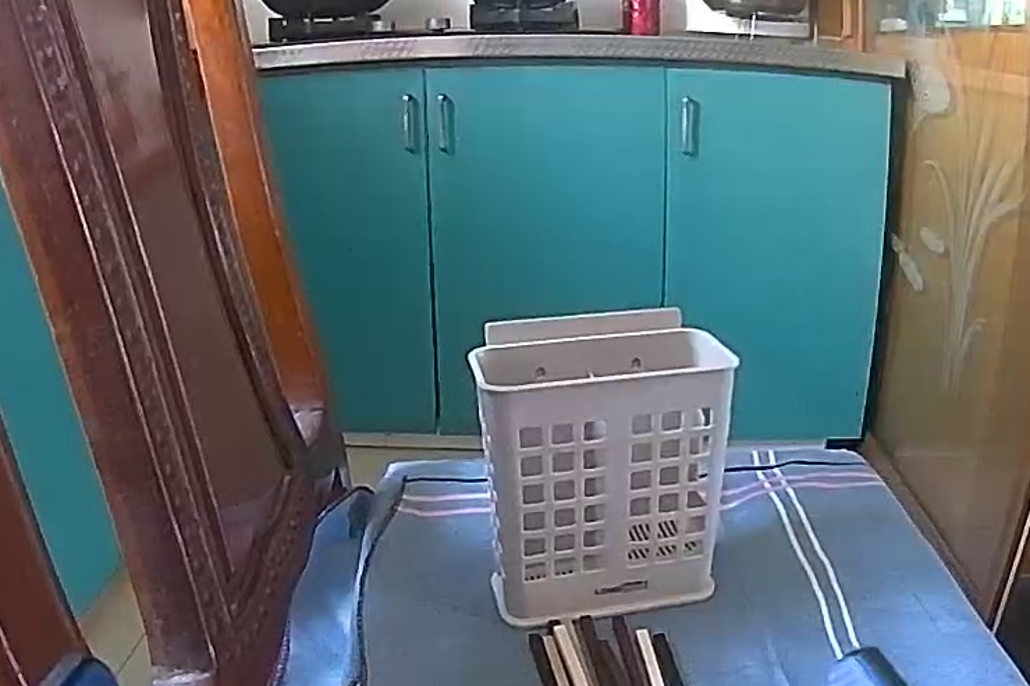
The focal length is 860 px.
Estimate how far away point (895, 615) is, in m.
0.462
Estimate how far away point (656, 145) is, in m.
1.399
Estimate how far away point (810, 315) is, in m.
1.499
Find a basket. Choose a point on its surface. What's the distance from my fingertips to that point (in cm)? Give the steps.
Where the fingertips would meet: pixel (468, 644), depth ≈ 13.1 cm
Basket: pixel (603, 411), depth ≈ 45.1 cm
Ahead = object depth - fingertip depth = 45.1 - 13.1 = 32.0 cm
Right of the fingertips ≈ 7.1 cm
Down from the fingertips ≈ -4.0 cm
Straight-line distance = sqrt(ahead^2 + right^2 + down^2) = sqrt(32.0^2 + 7.1^2 + (-4.0)^2) = 33.0 cm
